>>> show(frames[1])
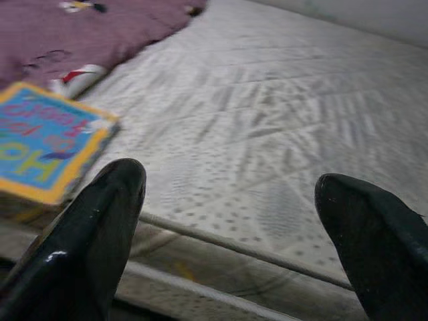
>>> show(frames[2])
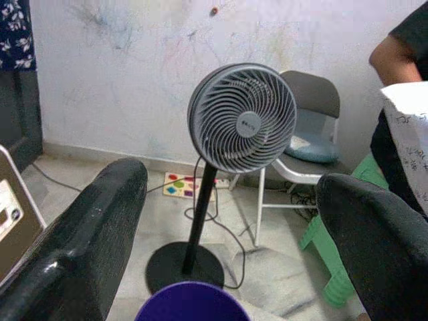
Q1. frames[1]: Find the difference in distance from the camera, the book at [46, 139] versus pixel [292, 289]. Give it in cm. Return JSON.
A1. {"value_cm": 5.9}

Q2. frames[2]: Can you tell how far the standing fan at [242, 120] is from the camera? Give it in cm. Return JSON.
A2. {"value_cm": 62.0}

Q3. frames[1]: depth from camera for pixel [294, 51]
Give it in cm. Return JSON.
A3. {"value_cm": 88.1}

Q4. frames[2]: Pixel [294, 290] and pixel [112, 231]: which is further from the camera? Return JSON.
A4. {"value": "pixel [294, 290]"}

